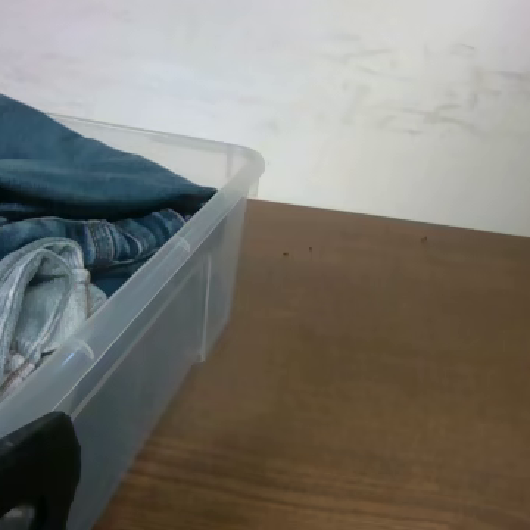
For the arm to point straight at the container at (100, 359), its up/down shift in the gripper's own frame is 2.8 centimeters down.
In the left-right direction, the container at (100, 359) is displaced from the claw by 7.1 centimeters left.
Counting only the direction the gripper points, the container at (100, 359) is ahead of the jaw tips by 6.5 centimeters.
